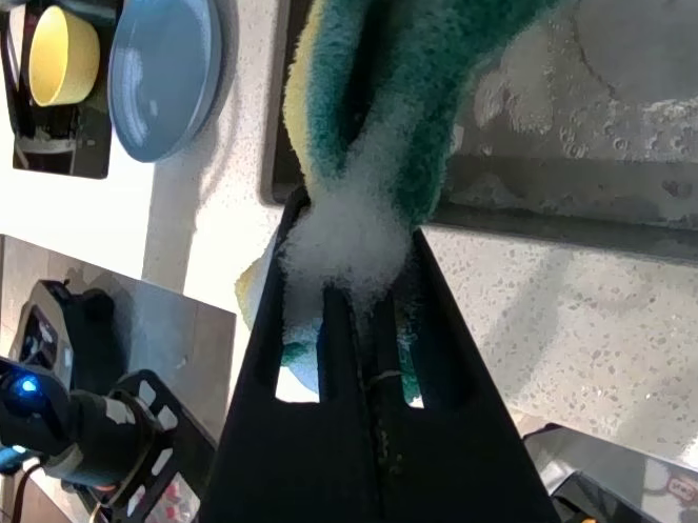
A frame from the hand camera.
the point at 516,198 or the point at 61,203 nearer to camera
The point at 516,198

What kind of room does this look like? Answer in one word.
Kitchen

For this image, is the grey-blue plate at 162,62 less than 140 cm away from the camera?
Yes

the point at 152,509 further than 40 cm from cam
Yes

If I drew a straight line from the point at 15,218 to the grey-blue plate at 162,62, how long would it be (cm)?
45.4 cm

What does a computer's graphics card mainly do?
Renders images for the display

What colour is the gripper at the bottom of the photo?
Black

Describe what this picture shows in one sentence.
A black gripper holds a foamy green and yellow sponge or cloth near a metal sink, with a blue plate and a yellow cup on the left.

